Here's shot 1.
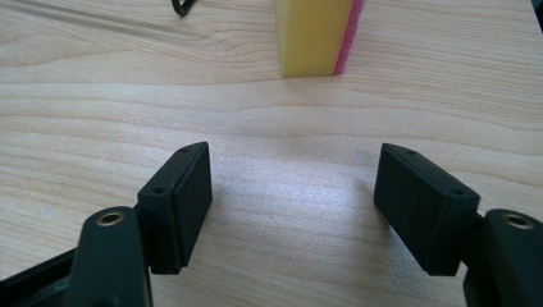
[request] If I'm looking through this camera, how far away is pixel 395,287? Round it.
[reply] 9 cm
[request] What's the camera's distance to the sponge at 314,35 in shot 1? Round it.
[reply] 11 cm
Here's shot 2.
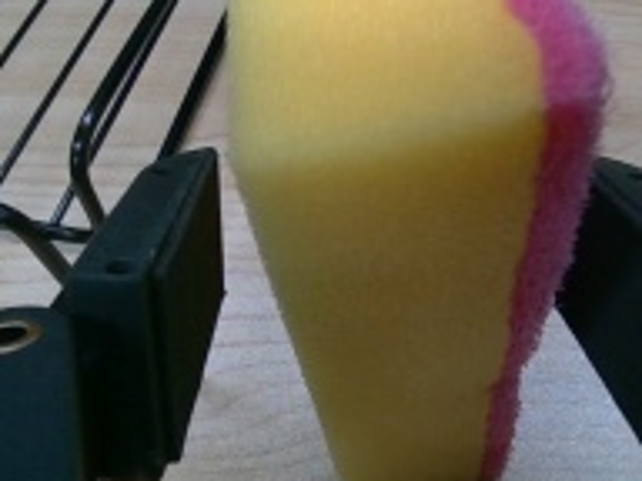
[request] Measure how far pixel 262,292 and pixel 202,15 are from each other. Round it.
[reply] 11 cm
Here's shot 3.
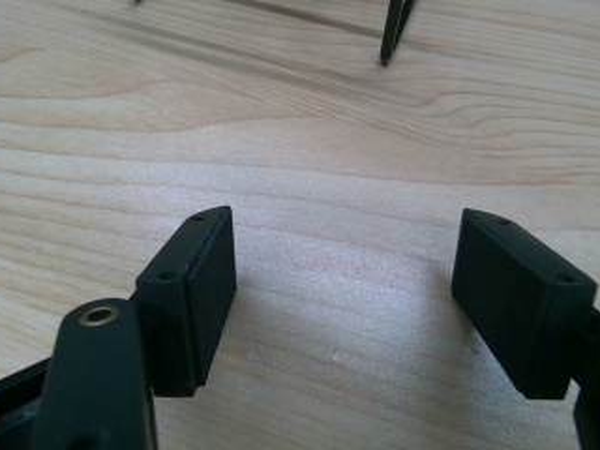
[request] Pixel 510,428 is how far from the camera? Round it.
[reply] 9 cm
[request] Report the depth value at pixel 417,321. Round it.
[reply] 10 cm
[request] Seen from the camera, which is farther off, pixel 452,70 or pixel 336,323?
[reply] pixel 452,70
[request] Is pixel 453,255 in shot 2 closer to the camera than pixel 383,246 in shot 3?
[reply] yes
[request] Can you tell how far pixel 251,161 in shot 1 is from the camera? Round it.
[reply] 11 cm
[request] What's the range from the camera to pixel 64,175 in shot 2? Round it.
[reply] 20 cm
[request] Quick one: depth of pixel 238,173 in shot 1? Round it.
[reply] 11 cm
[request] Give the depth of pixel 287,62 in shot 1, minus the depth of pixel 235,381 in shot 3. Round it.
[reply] 3 cm
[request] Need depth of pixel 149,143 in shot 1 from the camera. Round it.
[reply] 12 cm
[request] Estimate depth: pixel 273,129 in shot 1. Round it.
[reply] 12 cm
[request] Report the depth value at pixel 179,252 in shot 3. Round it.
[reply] 7 cm
